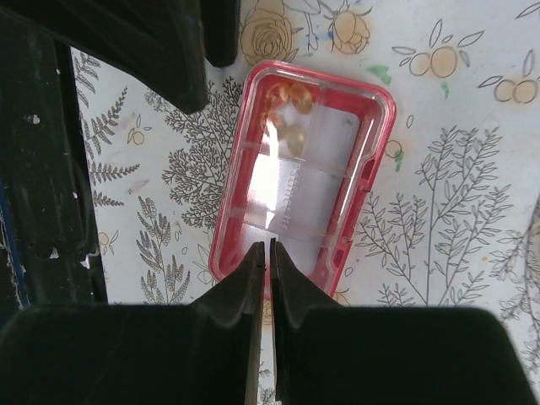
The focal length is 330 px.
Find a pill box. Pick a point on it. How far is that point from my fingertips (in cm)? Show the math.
Where the fingertips would meet: pixel (267, 248), depth ≈ 14.9 cm
Pill box: pixel (312, 134), depth ≈ 16.4 cm
Forward = object depth - fingertip depth = 16.4 - 14.9 = 1.5 cm
Right of the fingertips ≈ 2.2 cm
Down from the fingertips ≈ -5.5 cm
Total distance = √(forward² + right² + down²) = √(1.5² + 2.2² + (-5.5)²) = 6.1 cm
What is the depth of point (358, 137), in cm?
15.8
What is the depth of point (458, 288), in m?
0.170
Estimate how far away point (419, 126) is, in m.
0.155
